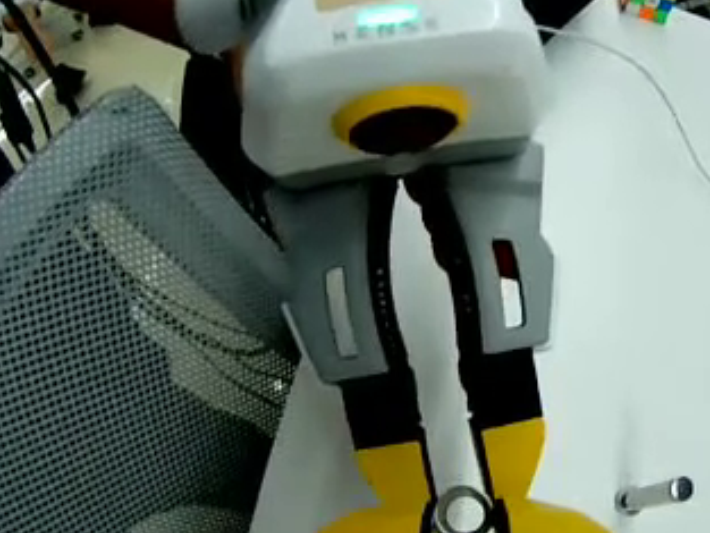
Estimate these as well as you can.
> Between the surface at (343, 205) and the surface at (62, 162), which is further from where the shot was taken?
The surface at (62, 162) is more distant.
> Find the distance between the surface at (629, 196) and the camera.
The camera is 0.296 m from the surface at (629, 196).
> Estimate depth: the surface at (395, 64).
Maybe 0.076 m.
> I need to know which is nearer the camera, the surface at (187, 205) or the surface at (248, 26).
the surface at (248, 26)
